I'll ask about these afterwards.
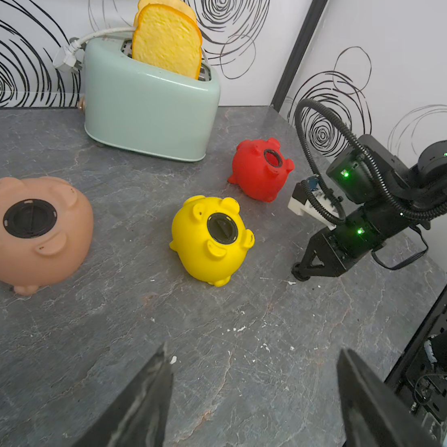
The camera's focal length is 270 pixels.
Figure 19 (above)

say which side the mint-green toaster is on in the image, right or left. left
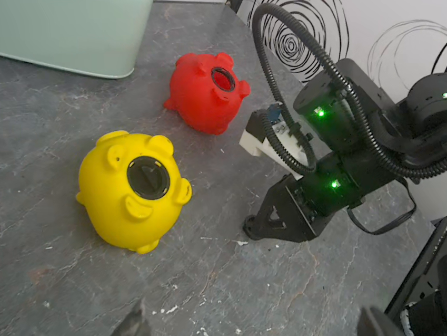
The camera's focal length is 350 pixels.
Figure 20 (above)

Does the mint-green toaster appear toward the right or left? left
